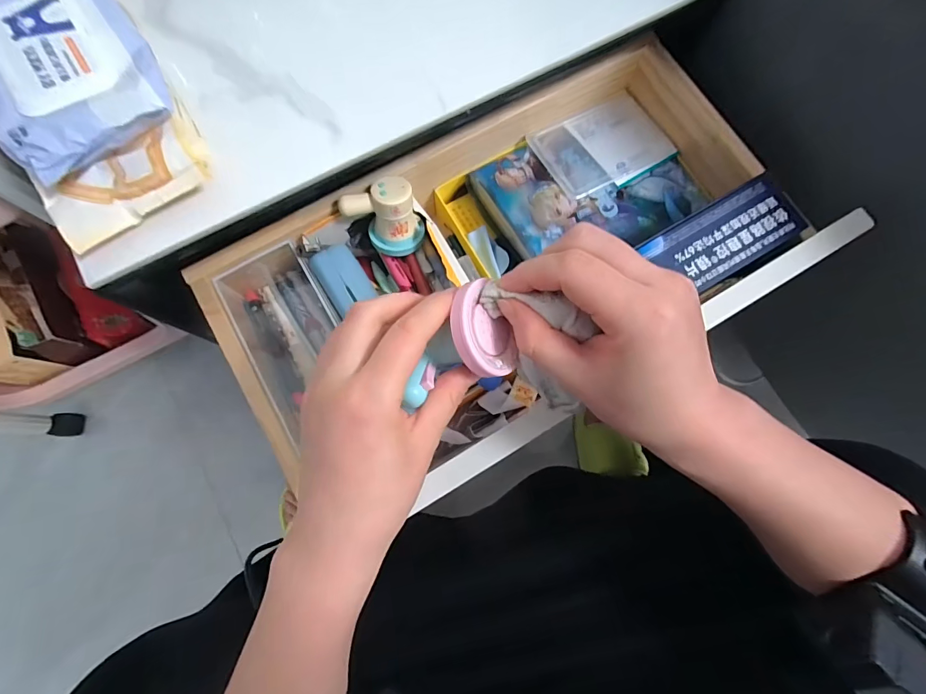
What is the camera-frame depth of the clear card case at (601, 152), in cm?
41.6
